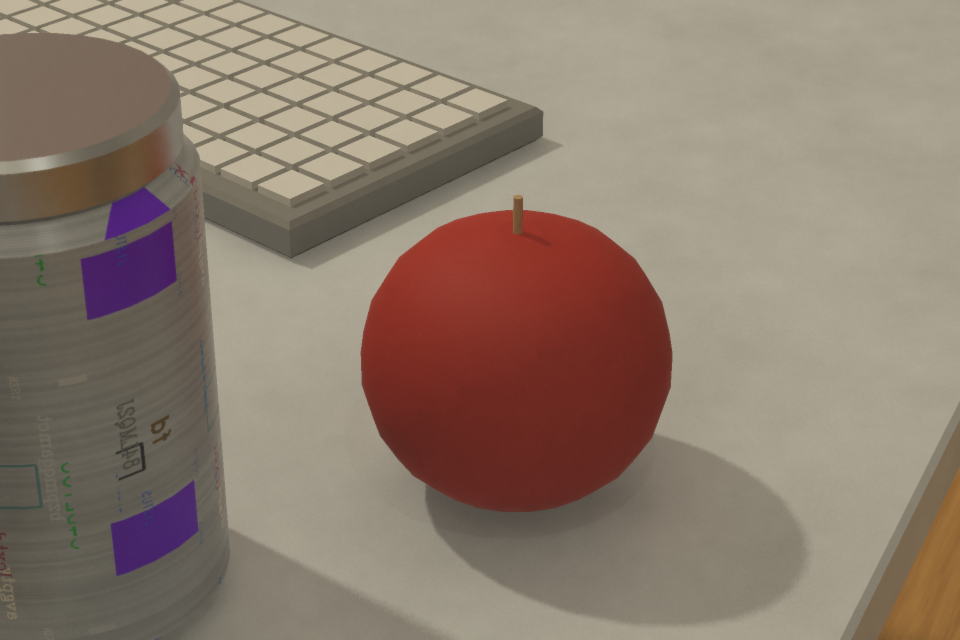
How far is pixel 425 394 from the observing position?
0.50 meters

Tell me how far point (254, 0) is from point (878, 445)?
412 mm

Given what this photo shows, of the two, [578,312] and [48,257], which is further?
[578,312]

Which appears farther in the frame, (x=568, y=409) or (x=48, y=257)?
(x=568, y=409)

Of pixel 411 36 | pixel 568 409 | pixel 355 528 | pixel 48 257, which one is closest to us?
pixel 48 257

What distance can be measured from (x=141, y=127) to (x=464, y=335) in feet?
0.35

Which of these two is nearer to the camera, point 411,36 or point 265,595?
point 265,595

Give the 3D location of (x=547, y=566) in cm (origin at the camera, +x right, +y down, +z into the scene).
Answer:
(1.8, 6.5, 51.8)

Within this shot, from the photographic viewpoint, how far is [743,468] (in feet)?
1.83

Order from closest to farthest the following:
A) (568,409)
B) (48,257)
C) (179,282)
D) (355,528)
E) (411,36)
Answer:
(48,257), (179,282), (568,409), (355,528), (411,36)

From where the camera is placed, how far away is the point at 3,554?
457 millimetres

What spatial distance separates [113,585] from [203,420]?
0.145ft

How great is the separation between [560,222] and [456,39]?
325 mm

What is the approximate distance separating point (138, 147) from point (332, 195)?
247mm

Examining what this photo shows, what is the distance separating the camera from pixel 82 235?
42.4cm

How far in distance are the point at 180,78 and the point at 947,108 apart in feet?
0.98

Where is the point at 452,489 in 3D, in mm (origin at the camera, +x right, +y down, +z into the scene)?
(-7, 44, 516)

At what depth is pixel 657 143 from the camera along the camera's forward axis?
744mm

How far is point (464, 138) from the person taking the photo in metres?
0.71

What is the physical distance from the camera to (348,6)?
2.842 feet

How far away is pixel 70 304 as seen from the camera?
42.8 cm

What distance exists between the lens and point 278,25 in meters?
0.80

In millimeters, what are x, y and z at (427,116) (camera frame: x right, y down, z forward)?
(-19, -74, 724)
